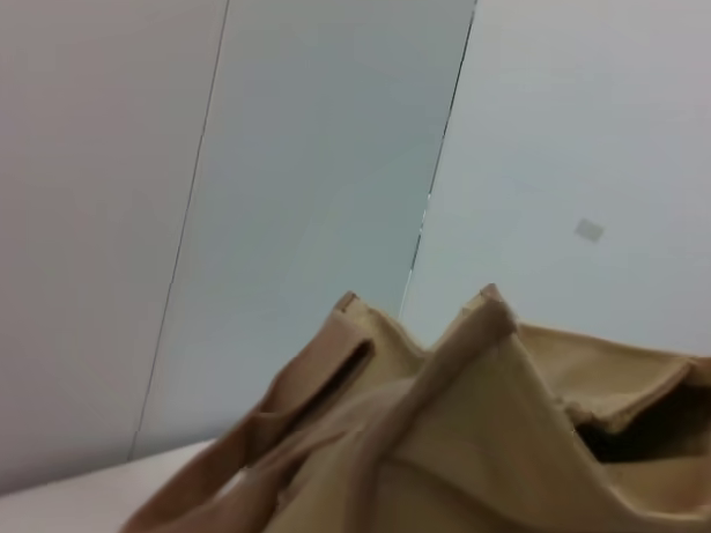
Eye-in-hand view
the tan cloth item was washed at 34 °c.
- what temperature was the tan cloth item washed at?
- it was washed at 34 °c.
- please estimate depth for the pale wall located at 330,139
- Somewhere near 66.3 cm.
- Which has the larger distance to the camera, point 274,97 or point 431,102?
- Point 431,102 is further.
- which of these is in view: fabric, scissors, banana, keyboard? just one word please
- fabric
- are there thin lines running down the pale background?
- yes, a couple of thin slanted lines run down it.
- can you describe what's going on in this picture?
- a crumpled tan and brown piece of fabric fills the lower part of the view, with folds and a dark opening on the right. behind it is a pale, plain surface split up by thin slanted lines. the whole shot is a bit blurry.
